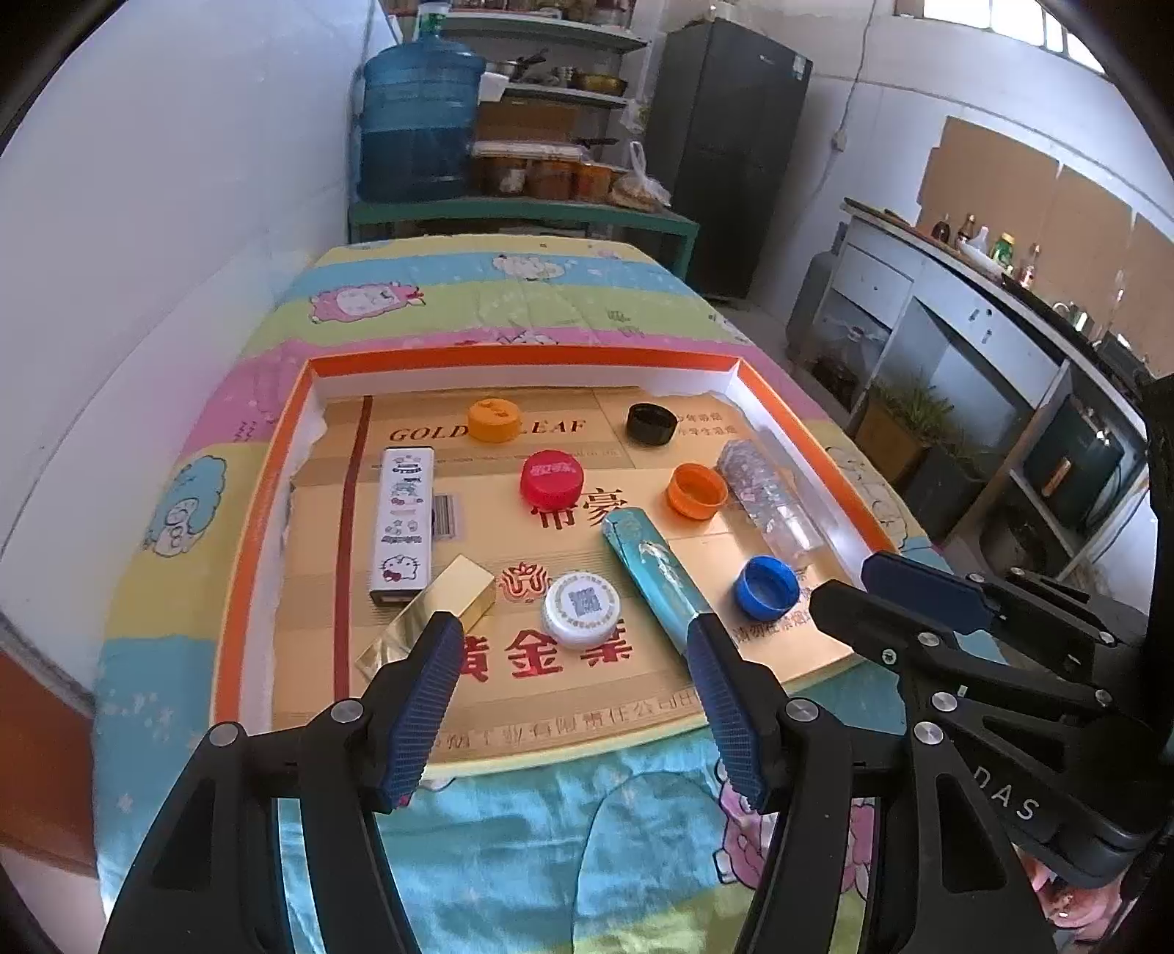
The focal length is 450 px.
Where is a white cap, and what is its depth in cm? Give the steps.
Pixel: (581, 607)
Endpoints: (541, 610), (621, 610)
Apparent span = 621 - 541 = 80 px
Actual span ~ 3.1 cm
Depth = focal length * actual span / apparent span = 450 * 3.1 / 80 = 17.4 cm
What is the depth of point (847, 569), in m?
0.222
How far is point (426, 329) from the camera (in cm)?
33.9
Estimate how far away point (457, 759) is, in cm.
13.3
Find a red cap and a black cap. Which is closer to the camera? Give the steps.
Red cap: pixel (552, 478), depth ~ 21.1 cm
Black cap: pixel (651, 423), depth ~ 27.9 cm
Comparison: 21.1 < 27.9
Answer: red cap
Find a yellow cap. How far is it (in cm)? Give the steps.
Pixel: (494, 420)
Endpoints: (466, 420), (522, 420)
Apparent span = 522 - 466 = 56 px
Actual span ~ 3.1 cm
Depth = focal length * actual span / apparent span = 450 * 3.1 / 56 = 24.9 cm
